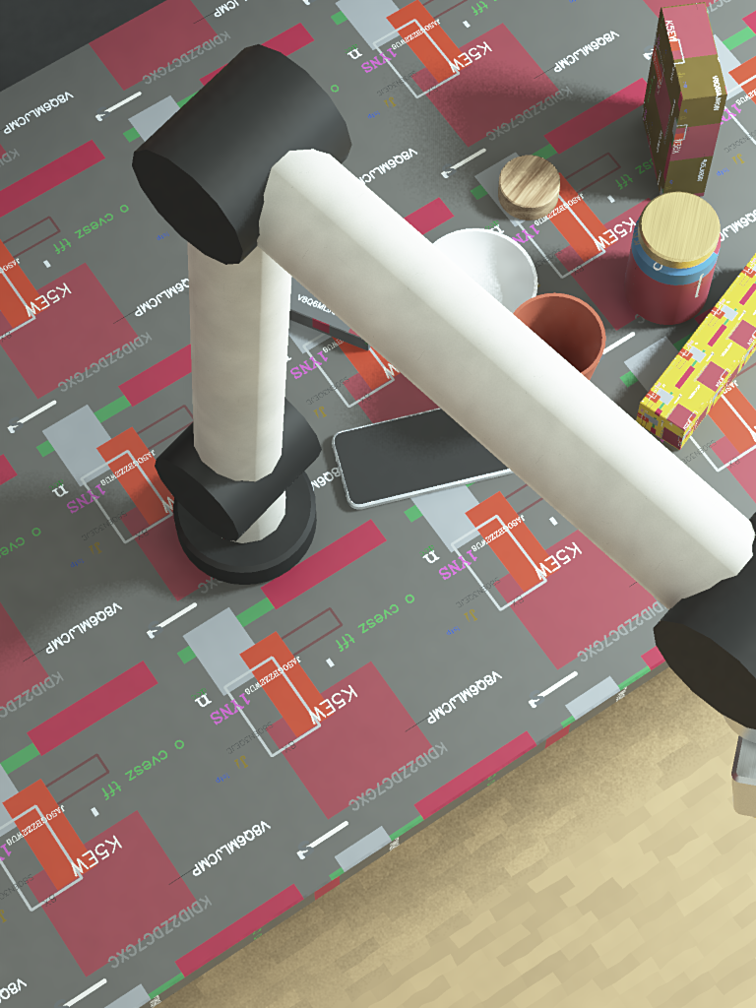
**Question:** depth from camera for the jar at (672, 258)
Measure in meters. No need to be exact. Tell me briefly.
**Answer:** 2.0 meters from the camera.

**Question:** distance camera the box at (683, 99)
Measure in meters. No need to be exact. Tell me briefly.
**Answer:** 2.0 meters, roughly.

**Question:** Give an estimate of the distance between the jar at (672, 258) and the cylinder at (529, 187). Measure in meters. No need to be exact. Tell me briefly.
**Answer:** About 0.2 meters, straight-line.

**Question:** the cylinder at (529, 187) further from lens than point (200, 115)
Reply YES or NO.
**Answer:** YES.

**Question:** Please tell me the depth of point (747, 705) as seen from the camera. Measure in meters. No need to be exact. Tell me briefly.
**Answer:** 1.4 meters, roughly.

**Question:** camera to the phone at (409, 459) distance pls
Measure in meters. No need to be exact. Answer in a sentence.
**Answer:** That's 2.1 meters.

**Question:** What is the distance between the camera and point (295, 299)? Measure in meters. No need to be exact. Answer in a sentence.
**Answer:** I'd say 2.1 meters.

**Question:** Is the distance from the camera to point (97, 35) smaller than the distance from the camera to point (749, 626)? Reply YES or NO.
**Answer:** NO.

